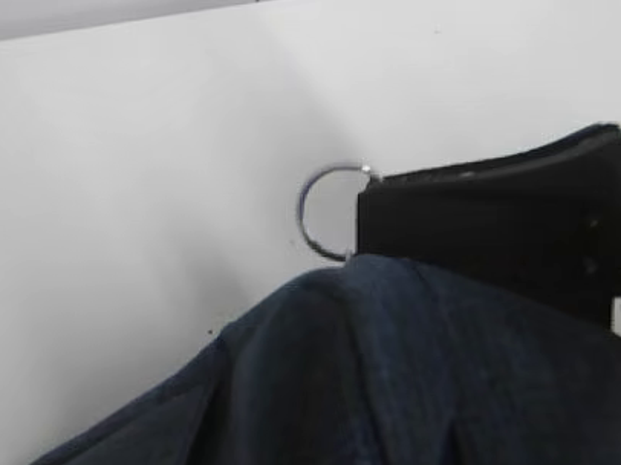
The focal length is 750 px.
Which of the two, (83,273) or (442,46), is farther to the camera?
(442,46)

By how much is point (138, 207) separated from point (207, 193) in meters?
0.04

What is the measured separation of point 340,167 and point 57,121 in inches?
6.04

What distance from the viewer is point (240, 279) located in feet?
1.23

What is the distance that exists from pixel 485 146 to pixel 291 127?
5.22 inches

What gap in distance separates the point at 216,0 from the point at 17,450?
0.26m

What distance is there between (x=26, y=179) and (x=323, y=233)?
5.90 inches

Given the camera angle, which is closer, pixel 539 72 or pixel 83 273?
pixel 83 273

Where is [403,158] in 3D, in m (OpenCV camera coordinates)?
(0.056, -0.045, 0.453)

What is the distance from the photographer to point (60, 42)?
41.0 cm

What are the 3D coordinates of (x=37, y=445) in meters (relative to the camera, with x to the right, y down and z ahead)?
(-0.108, 0.085, 0.308)

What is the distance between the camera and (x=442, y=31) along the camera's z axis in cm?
53.0

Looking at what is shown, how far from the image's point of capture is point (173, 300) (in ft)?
1.17

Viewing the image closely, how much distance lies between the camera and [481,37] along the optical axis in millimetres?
543

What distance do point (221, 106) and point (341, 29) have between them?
116mm

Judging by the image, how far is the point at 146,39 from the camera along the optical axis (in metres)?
0.43

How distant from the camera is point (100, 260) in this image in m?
0.36

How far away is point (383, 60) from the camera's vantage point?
1.609 ft

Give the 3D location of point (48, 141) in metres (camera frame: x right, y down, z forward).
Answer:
(-0.130, -0.045, 0.379)

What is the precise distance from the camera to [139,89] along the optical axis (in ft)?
1.35
